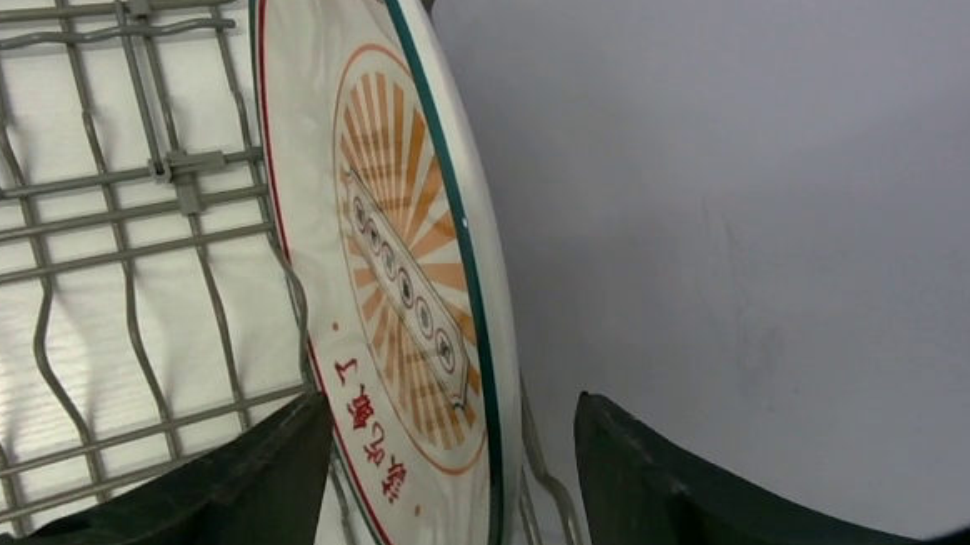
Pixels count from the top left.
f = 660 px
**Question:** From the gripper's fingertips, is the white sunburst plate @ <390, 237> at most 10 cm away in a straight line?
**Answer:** Yes

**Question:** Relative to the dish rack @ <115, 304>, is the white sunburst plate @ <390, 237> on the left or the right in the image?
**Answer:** right

